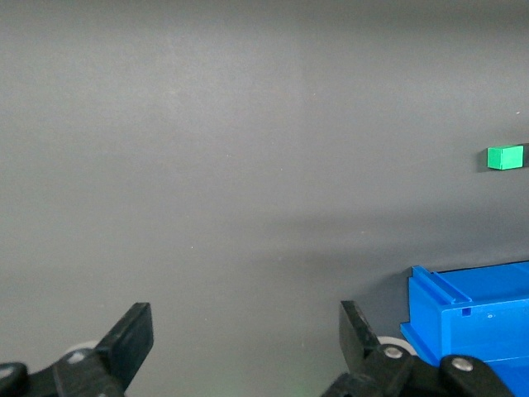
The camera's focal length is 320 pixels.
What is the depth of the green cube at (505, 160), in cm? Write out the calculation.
Real size ≈ 3.8 cm
Edges: (505, 145), (505, 169)
Size in the image = 169 - 145 = 24 px
Distance from the camera = focal length × real size / size in the image = 320 × 3.8 / 24 = 50.7 cm
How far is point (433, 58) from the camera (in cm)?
52.4
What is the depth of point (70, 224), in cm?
56.7
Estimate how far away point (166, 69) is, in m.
0.52
